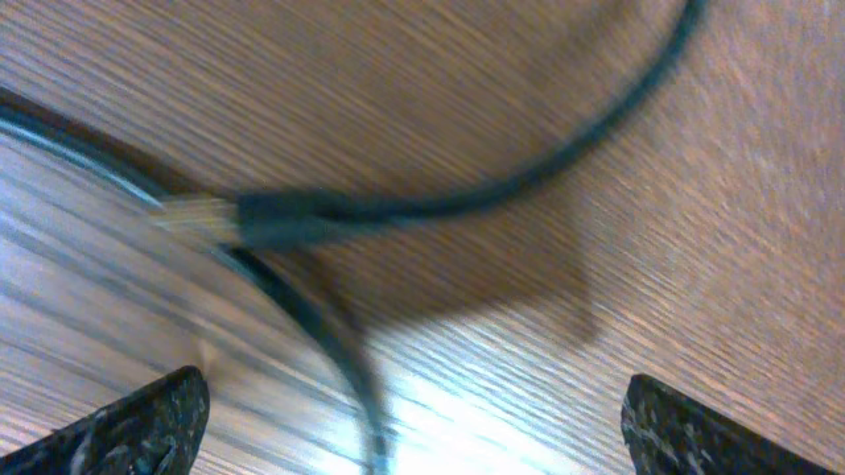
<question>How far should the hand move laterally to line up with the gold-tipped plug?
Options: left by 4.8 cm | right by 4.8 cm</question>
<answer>left by 4.8 cm</answer>
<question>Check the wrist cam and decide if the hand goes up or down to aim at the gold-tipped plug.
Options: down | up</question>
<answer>up</answer>
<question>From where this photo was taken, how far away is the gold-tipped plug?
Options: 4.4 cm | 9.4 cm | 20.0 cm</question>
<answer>9.4 cm</answer>
